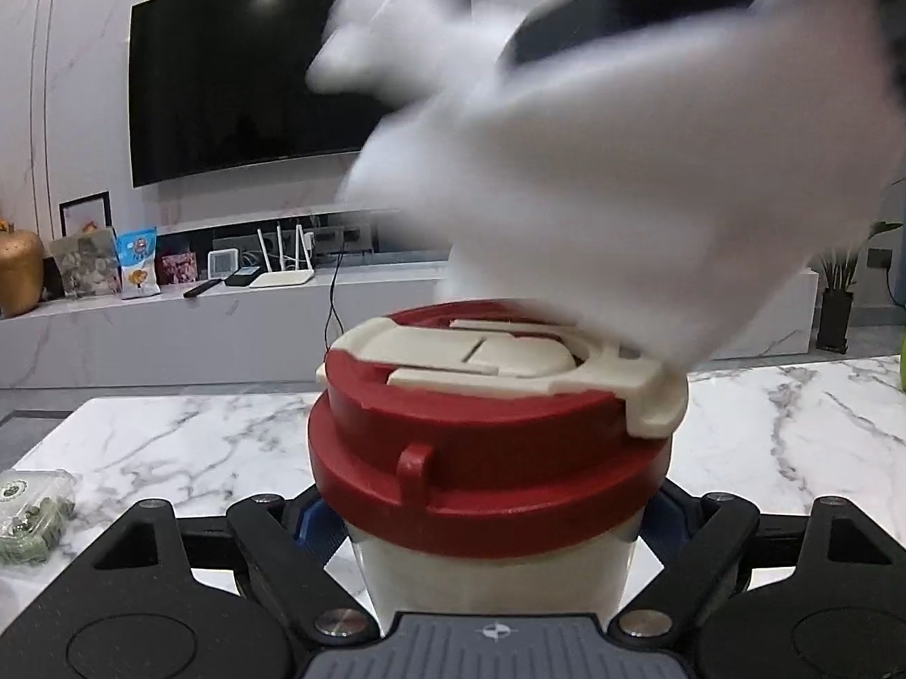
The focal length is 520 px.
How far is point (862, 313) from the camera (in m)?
2.00
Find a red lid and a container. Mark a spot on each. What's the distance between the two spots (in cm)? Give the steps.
Red lid: at (429, 472), depth ≈ 9.0 cm
Container: at (490, 453), depth ≈ 8.8 cm
Offset across the image ≈ 1.2 cm
Depth offset = 9.0 - 8.8 = 0.2 cm
Straight-line distance = √(offset across the image² + depth offset²) = √(1.2² + 0.2²) = 1.2 cm
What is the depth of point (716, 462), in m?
0.38
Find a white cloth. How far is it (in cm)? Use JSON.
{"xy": [644, 185], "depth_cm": 8.6}
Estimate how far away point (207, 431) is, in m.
0.44
